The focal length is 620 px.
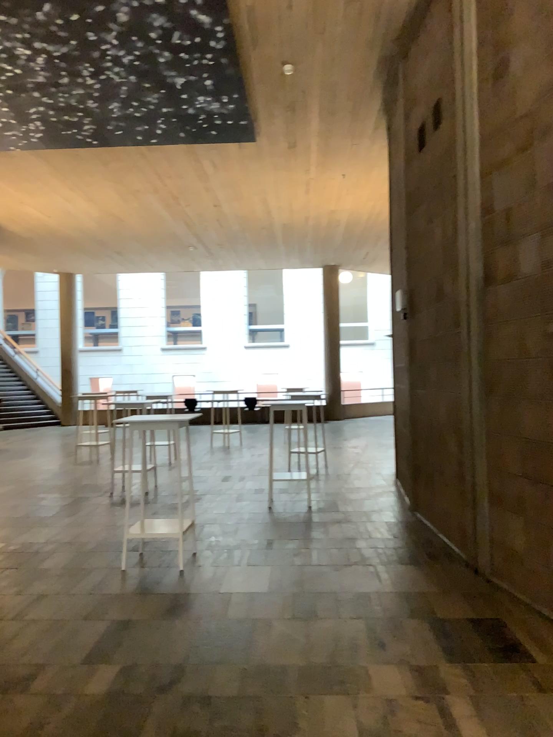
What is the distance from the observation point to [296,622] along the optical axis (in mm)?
3695

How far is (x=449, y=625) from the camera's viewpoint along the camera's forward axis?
144 inches

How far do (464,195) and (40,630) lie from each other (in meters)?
4.11

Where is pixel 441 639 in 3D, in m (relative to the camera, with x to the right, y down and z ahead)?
(0.91, 1.52, 3.45)

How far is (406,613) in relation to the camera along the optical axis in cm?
382

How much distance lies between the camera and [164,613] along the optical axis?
388cm

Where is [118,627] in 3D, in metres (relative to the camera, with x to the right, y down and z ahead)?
(-0.95, 1.56, 3.69)

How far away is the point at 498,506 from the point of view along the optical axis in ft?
13.8

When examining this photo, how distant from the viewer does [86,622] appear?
3783mm

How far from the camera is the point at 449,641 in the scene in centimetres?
341

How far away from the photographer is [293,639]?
3.46m

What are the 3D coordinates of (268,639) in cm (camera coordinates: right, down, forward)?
(-6, 153, 347)

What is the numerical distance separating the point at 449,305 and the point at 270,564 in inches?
97.5

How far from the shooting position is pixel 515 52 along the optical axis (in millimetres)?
3916
